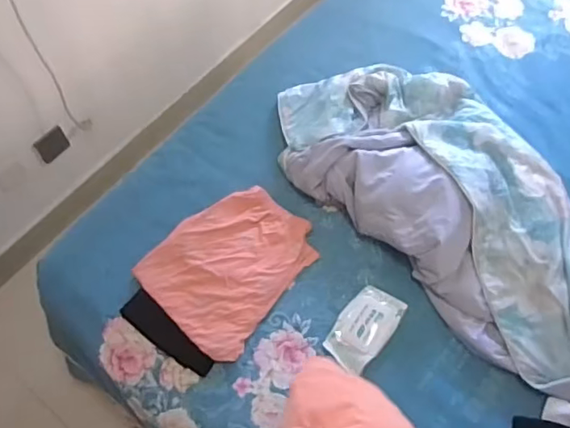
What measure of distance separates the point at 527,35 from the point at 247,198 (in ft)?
2.832

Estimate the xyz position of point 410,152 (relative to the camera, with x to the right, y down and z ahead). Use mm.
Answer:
(249, -122, 1103)

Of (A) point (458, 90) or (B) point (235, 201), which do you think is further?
(A) point (458, 90)

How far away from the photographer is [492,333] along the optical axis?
1005 millimetres

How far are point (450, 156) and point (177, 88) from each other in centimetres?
108.1

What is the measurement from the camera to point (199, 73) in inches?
75.03

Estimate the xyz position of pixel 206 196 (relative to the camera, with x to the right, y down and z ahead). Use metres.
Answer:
(-0.165, -0.036, 1.170)

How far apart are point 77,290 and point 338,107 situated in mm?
660

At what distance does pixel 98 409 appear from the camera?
1447 mm

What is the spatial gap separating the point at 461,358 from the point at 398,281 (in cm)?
17.9

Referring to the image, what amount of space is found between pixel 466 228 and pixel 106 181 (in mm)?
1139

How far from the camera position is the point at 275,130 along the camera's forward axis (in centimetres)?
125.9

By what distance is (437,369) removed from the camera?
1.005 meters

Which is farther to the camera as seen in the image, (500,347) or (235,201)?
(235,201)

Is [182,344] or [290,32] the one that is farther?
[290,32]

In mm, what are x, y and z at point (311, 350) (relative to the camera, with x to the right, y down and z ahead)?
(48, 253, 1028)

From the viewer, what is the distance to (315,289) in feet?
3.598

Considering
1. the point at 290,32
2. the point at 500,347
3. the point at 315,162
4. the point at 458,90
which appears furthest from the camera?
the point at 290,32

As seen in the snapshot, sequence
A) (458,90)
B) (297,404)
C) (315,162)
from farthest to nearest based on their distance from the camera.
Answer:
(458,90) > (315,162) > (297,404)

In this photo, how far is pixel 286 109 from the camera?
123.6 centimetres

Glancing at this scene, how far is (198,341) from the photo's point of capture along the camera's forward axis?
1.009 meters

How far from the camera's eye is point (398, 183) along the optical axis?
1.064 m

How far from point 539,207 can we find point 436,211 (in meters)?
0.206
